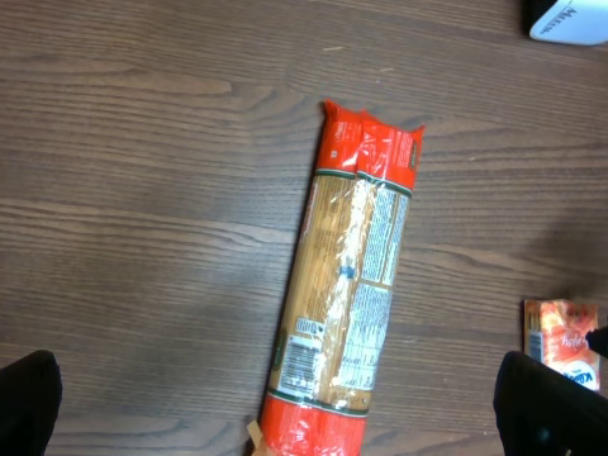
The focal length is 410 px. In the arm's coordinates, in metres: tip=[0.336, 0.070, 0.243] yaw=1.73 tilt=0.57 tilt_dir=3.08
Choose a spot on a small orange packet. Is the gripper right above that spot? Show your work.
Small orange packet: pixel (557, 321)
Where the gripper would land: (230, 300)
Offset right in the image ≈ 0.284 m
Offset up in the image ≈ -0.018 m
Image right, in the arm's axes = (cos(yaw), sin(yaw)) = (cos(1.73), sin(1.73)) = (-0.159, 0.987)
Image up, in the arm's axes = (-sin(yaw), cos(yaw)) = (-0.987, -0.159)
Move = offset right · image right + offset up · image up = 0.284 · (-0.159, 0.987) + (-0.018) · (-0.987, -0.159) = (-0.027, 0.283) m
Target = tip + move = (0.336, 0.070) + (-0.027, 0.283) = (0.309, 0.353) m
Length of the move = √((-0.027)² + 0.283²) = 0.284 m
Lined up (within 0.02 m)? 0.284 ≥ 0.02, so no
